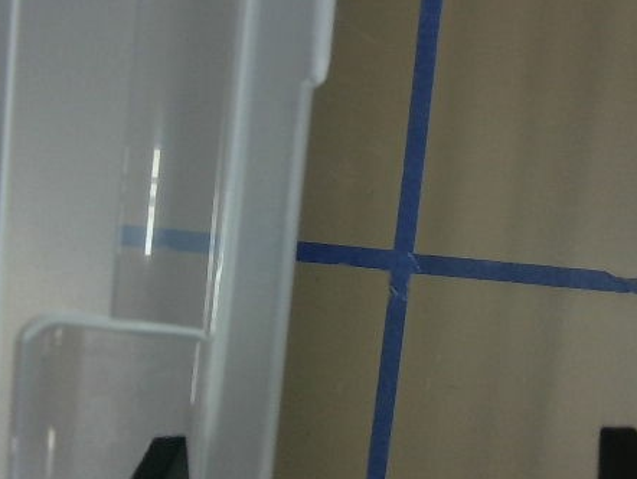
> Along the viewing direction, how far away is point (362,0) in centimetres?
30.7
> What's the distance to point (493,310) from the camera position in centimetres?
33.3
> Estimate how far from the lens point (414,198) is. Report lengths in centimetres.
32.3
